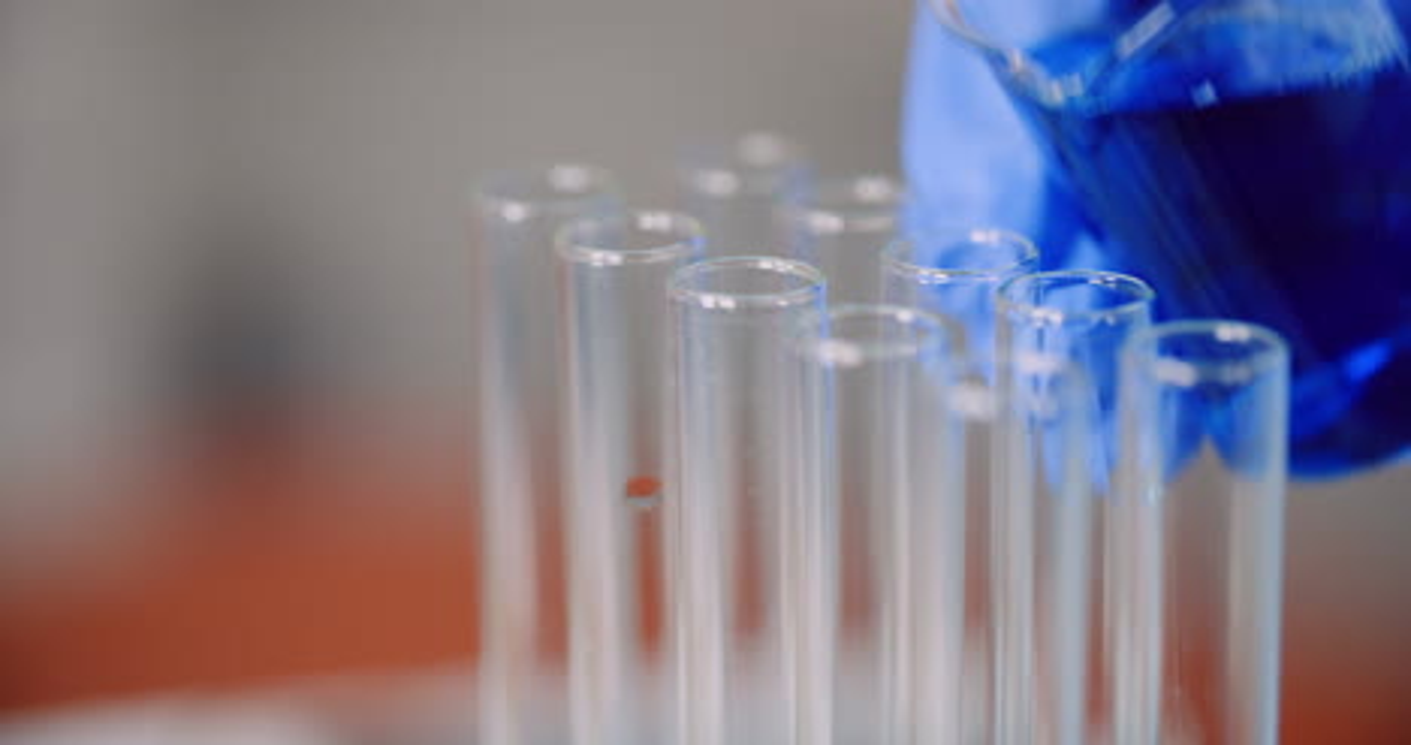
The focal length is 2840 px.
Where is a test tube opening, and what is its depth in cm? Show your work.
Location: (1074, 297)
Endpoints: (999, 297), (1153, 297)
Size in pixels = 1153 - 999 = 154 px
True size ≈ 1.6 cm
Distance from the camera = focal length · true size / size in pixels = 2840 · 1.6 / 154 = 29.5 cm
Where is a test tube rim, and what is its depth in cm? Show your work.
Location: (1210, 366)
Endpoints: (1126, 351), (1285, 351)
Size in pixels = 1285 - 1126 = 159 px
True size ≈ 1.5 cm
Distance from the camera = focal length · true size / size in pixels = 2840 · 1.5 / 159 = 26.8 cm
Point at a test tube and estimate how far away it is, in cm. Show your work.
Location: (957, 278)
Endpoints: (881, 269), (1035, 269)
Size in pixels = 1035 - 881 = 154 px
True size ≈ 1.7 cm
Distance from the camera = focal length · true size / size in pixels = 2840 · 1.7 / 154 = 31.4 cm
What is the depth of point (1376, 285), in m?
0.303
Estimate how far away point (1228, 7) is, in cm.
28.5
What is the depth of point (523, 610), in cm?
35.7
